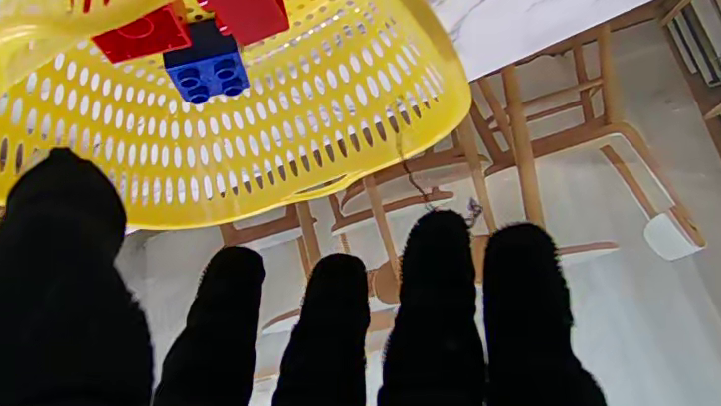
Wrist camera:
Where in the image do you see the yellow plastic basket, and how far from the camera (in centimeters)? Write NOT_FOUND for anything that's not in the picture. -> (307, 127), 26.4cm
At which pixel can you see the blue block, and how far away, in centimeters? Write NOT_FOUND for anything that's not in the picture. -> (205, 70), 22.2cm
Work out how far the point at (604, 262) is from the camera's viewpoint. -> About 63.3cm
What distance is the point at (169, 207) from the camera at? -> About 25.6cm
